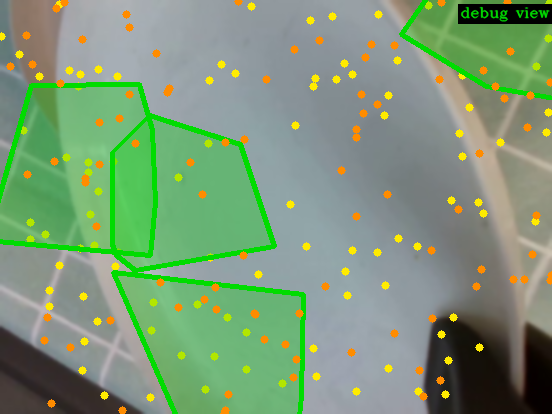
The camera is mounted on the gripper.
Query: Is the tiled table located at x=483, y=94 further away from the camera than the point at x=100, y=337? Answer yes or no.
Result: No.
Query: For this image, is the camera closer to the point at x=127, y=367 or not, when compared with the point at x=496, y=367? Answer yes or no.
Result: No.
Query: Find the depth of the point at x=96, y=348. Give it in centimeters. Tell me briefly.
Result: Depth: 35.1cm.
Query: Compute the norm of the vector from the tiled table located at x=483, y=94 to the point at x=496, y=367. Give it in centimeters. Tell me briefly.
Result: That's roughly 22.9cm.
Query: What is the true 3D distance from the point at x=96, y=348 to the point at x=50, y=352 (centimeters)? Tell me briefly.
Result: The distance is about 3.3cm.
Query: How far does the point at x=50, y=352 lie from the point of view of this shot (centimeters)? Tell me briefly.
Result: It's roughly 35.8cm from the lens.
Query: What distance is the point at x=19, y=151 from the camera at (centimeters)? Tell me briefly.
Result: 34.7cm, roughly.
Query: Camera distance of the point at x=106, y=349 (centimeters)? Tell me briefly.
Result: Around 35.0cm.
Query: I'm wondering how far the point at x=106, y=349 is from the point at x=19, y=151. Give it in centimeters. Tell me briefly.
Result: Around 14.3cm, point to point.
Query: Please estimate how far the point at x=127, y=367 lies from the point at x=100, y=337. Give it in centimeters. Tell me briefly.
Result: Around 2.7cm, point to point.
